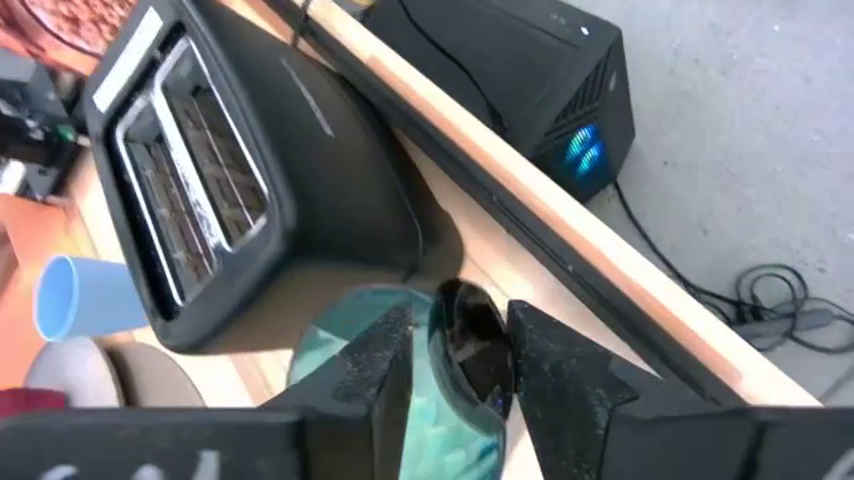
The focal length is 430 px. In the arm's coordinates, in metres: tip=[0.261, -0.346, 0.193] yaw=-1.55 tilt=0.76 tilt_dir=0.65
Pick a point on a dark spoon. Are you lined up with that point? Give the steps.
Dark spoon: at (463, 336)
Where the gripper would land if lowered straight down: (464, 315)
Offset right in the picture ≈ 0.002 m
Offset up in the picture ≈ -0.005 m
Picture right, in the arm's axes = (cos(yaw), sin(yaw)) = (cos(-1.55), sin(-1.55)) = (0.021, -1.000)
Picture up, in the arm's axes = (-sin(yaw), cos(yaw)) = (1.000, 0.021)
Move = offset right × picture right + offset up × picture up = 0.002 × (0.021, -1.000) + (-0.005) × (1.000, 0.021) = (-0.005, -0.002) m
New position = tip + move = (0.261, -0.346) + (-0.005, -0.002) = (0.256, -0.348) m
Length of the move = √((-0.005)² + (-0.002)²) = 0.005 m
Lined up (within 0.02 m)? 0.005 < 0.02, so yes
